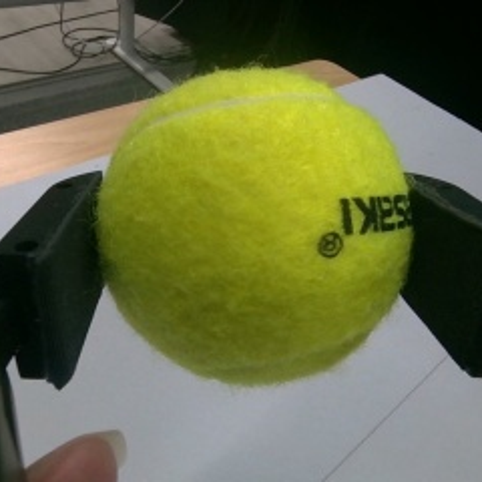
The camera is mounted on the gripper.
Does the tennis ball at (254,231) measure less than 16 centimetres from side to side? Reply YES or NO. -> YES.
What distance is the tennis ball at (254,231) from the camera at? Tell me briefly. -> 7.9 centimetres, roughly.
